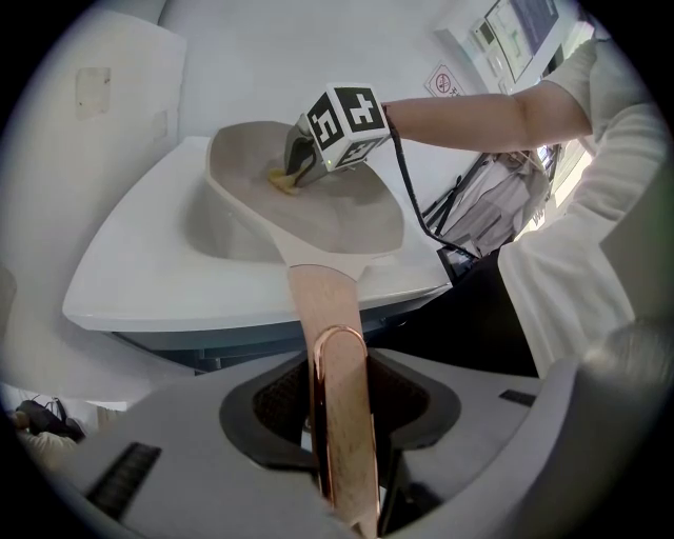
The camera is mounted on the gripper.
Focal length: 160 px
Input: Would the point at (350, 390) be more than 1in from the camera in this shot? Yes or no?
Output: Yes.
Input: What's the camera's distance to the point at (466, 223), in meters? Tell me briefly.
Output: The camera is separated from the point at (466, 223) by 0.718m.
